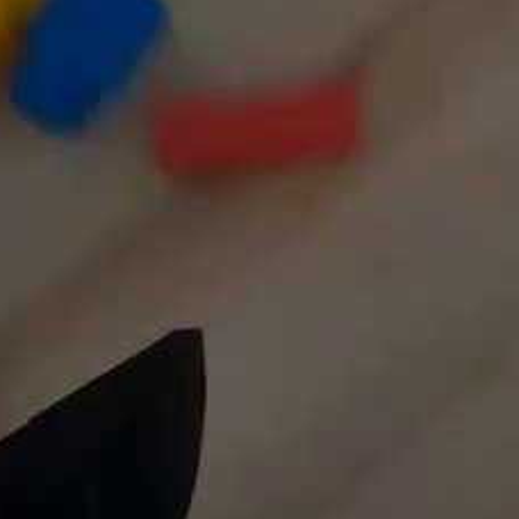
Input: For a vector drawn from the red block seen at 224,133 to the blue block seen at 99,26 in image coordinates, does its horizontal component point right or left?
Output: Left
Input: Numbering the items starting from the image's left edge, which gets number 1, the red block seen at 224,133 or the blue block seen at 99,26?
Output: The blue block
